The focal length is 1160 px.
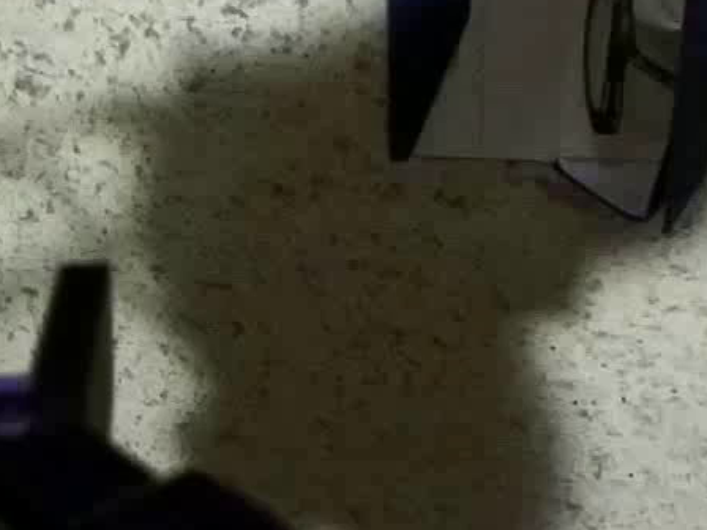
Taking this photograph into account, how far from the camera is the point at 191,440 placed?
24.91 inches

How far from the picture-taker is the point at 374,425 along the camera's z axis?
0.60m

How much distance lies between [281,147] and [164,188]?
0.06m

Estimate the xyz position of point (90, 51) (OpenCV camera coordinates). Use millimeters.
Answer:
(-120, -97, 512)

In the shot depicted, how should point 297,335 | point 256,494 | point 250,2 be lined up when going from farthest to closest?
point 256,494
point 297,335
point 250,2

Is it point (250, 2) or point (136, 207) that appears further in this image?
point (136, 207)

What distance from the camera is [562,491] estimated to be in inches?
23.74

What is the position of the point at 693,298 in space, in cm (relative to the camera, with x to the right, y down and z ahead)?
(14.6, 1.4, 53.1)

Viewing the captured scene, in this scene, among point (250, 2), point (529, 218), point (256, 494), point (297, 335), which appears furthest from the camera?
point (256, 494)

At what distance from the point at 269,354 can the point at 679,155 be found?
0.768ft

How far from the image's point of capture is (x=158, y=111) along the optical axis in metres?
0.52

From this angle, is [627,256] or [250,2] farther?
[627,256]

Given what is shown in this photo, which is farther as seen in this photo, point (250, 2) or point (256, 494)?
point (256, 494)

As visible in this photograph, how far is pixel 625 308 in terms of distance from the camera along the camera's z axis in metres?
0.54

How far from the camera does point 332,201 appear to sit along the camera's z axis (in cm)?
53.6

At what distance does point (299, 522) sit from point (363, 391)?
0.10m

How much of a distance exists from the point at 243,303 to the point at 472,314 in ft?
0.36

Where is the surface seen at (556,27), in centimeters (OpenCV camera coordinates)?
(8.0, -9.5, 47.1)

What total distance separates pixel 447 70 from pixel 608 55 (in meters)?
0.06

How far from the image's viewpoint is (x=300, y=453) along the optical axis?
62.2cm

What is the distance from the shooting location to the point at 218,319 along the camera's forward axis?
1.915 ft

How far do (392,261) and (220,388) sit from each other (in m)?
0.13

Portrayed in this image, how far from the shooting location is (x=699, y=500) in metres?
0.59
